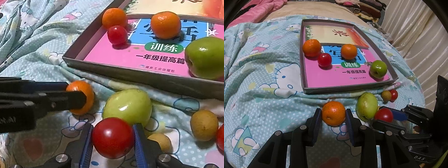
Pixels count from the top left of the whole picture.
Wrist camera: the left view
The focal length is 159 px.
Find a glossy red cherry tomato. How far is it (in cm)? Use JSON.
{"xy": [113, 138], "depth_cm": 9.9}
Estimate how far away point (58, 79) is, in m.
0.200
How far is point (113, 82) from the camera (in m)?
0.167
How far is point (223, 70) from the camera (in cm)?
12.1
